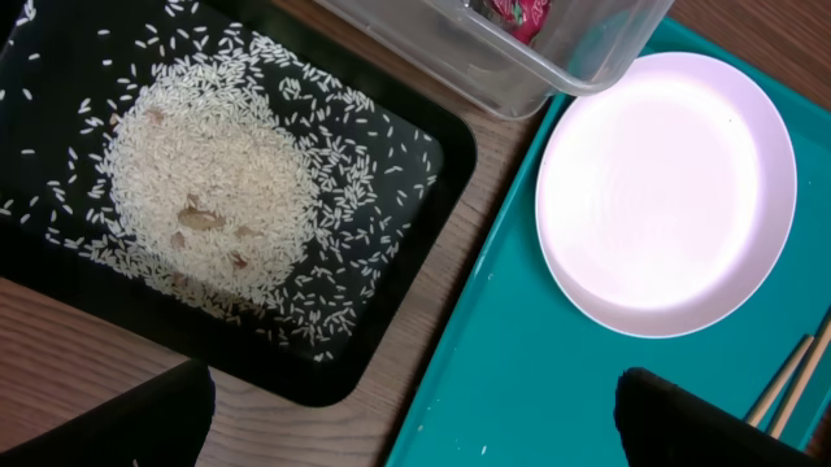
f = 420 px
Query: Horizontally speaking, is the round white plate at pixel column 668, row 179 right of the tool tip? Write 1 for yes and 0 for no.
Result: 1
Query: Horizontally speaking, is the black tray at pixel column 42, row 266 right of the tool tip? Write 1 for yes and 0 for no.
Result: 0
Query: Horizontally speaking, is the teal tray at pixel column 512, row 407 right of the tool tip? Write 1 for yes and 0 for no.
Result: 1
Query: how far till the fingertips are even with the black tray at pixel column 42, row 266
Roughly is fine.
Result: ~14 cm.
Query: Estimate depth: the teal tray at pixel column 512, row 407. Roughly is fine.
Result: ~30 cm.
Query: how far do the fingers have to go forward to get to the round white plate at pixel column 668, row 179
Roughly is fine.
Result: ~21 cm.
Query: How much up-down offset separates the teal tray at pixel column 512, row 407 from the TCP's approach line in the tool frame? Roughly is fine.
Result: Down: 17 cm.
